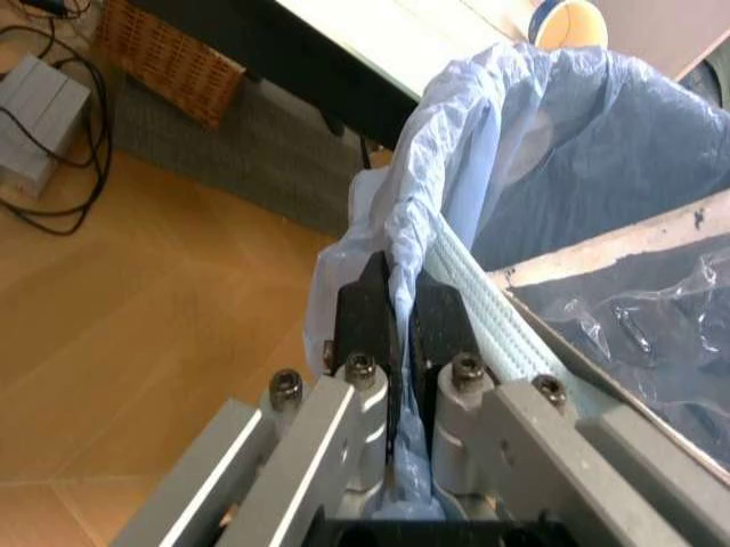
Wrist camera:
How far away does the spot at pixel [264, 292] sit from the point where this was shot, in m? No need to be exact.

1.05 meters

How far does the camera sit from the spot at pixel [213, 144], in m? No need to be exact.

1.00 meters

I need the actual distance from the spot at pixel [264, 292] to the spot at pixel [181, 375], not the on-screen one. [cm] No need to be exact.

28 centimeters

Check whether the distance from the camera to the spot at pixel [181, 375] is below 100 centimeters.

yes

